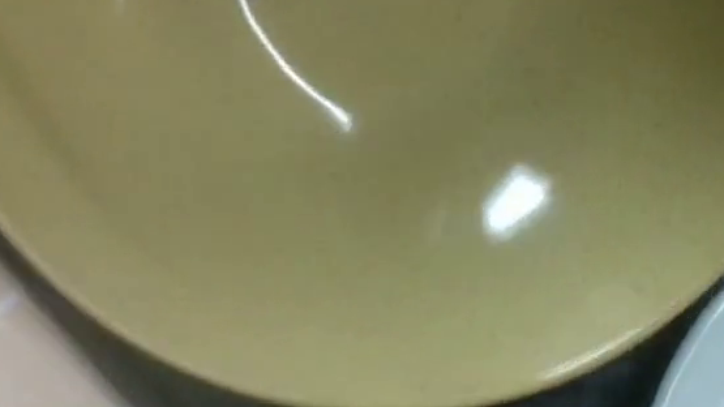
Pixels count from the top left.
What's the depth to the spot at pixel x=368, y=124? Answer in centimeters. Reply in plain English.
34.3 cm from the camera.

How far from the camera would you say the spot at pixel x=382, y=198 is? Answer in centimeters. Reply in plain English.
32.4 cm.

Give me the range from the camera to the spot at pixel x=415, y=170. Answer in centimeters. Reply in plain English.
Estimated at 33.0 cm.

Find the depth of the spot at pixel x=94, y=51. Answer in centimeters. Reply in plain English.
Around 32.0 cm.

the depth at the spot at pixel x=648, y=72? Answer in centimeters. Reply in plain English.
About 30.9 cm.

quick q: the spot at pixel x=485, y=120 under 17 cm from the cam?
no

